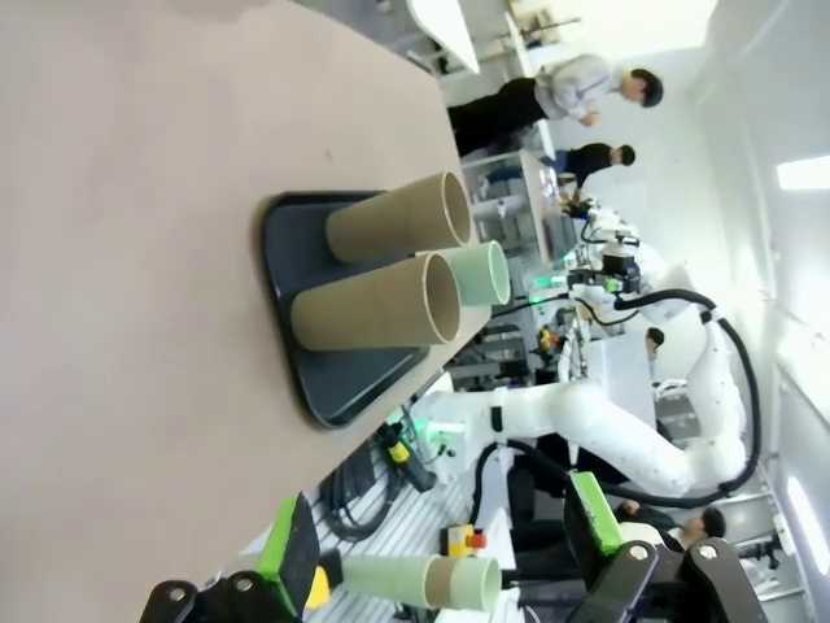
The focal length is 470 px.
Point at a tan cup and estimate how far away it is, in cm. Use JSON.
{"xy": [416, 217], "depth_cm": 48.6}
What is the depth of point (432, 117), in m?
0.966
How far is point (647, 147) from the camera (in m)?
4.177
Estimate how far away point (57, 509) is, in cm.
22.5
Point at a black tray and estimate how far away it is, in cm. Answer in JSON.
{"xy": [339, 383], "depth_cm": 53.5}
